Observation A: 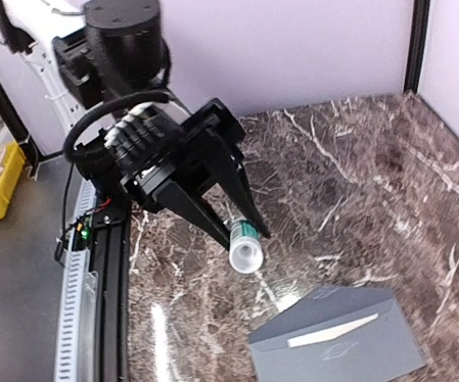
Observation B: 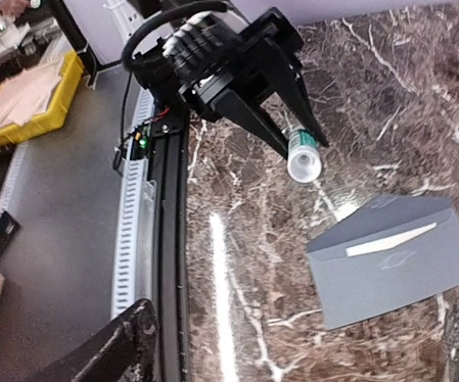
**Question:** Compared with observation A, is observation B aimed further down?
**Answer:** yes

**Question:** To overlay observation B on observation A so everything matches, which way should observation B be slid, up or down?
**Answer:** down

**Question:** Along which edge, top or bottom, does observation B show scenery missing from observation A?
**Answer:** bottom

